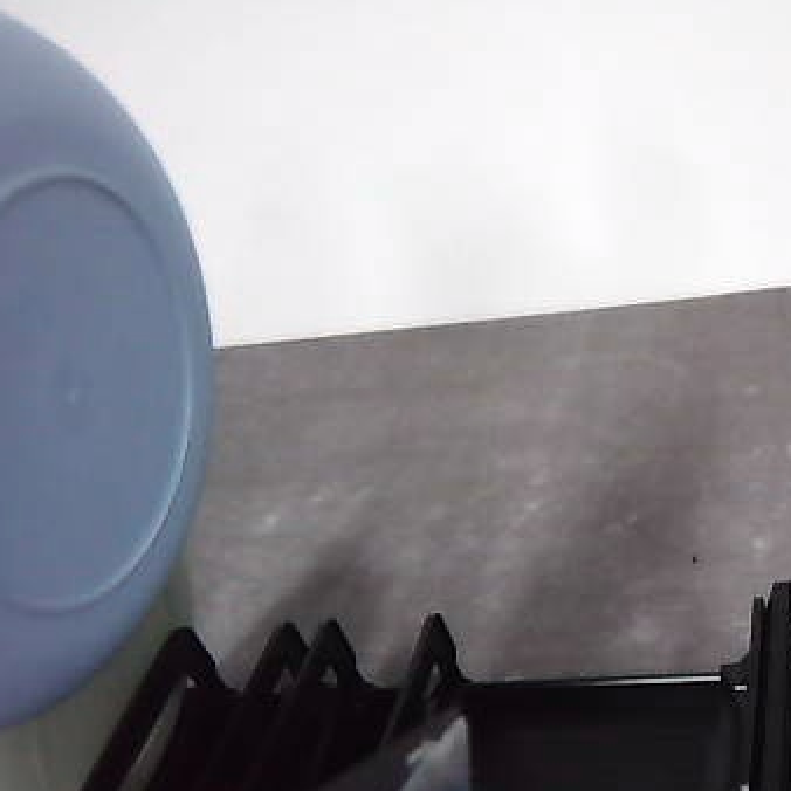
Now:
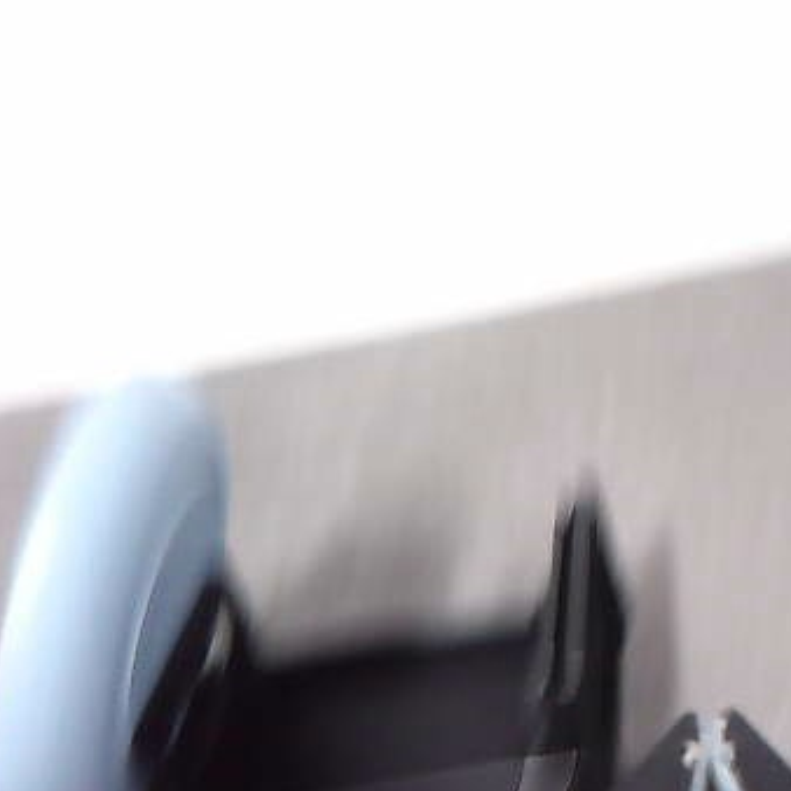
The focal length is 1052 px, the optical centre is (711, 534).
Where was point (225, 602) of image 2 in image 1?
[438, 634]
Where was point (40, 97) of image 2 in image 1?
[261, 68]
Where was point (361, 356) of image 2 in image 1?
[550, 341]
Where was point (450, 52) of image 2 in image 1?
[662, 42]
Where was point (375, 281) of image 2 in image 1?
[566, 261]
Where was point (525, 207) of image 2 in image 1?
[720, 197]
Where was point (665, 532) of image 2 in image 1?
out of view
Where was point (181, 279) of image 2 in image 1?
[383, 248]
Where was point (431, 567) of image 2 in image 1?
[618, 593]
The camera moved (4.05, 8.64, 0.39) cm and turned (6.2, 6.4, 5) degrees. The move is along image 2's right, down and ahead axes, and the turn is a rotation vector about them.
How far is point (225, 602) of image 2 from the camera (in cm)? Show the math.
Same point in image 1: (438, 634)
Lens distortion: small
Without the rotation = (438, 634) rotated by (-6.2, -6.4, -5) degrees = (318, 787)
Parallax in y = 787 − 602 = 185 px
Pixels from centre = 787 − 534 = 253 px
Depth = (focal length × move down − pixels from centre × move ahead) / parallax = (1052 × 8.64 − 253 × 0.39) / 185 = (9089.28 − 98.67) / 185 = 8990.61 / 185 = 48.6 cm
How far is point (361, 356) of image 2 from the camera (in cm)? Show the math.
Same point in image 1: (550, 341)
Lens distortion: small
Without the rotation = (550, 341) rotated by (-6.2, -6.4, -5) degrees = (419, 474)
Parallax in y = 474 − 356 = 118 px
Pixels from centre = 474 − 534 = -60 px
Depth = (focal length × move down − pixels from centre × move ahead) / parallax = (1052 × 8.64 − (-60) × 0.39) / 118 = (9089.28 − (-23.4)) / 118 = 9112.68 / 118 = 77.2 cm
